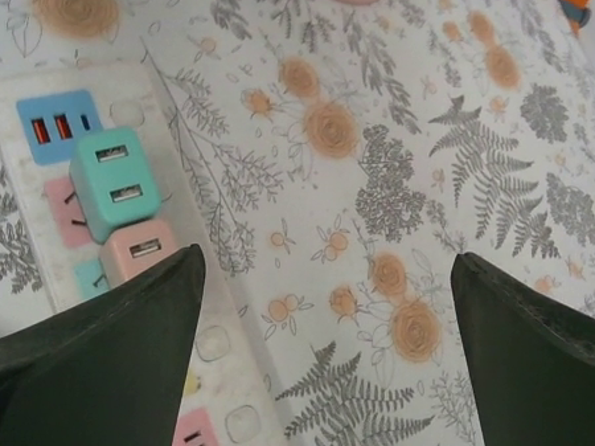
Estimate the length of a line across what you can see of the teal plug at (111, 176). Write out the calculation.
True size ≈ 4.1 cm
Edges: (95, 133), (129, 224)
Size in pixels = sqrt((129 - 95)^2 + (224 - 133)^2) = 97 px
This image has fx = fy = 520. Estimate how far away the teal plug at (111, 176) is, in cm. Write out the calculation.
Depth = focal length * true size / size in pixels = 520 * 4.1 / 97 = 22.0 cm
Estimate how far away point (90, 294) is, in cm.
23.9
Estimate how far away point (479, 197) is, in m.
0.409
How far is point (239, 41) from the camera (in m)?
0.347
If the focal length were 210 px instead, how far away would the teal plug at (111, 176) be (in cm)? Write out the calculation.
Depth = focal length * true size / size in pixels = 210 * 4.1 / 97 = 8.9 cm
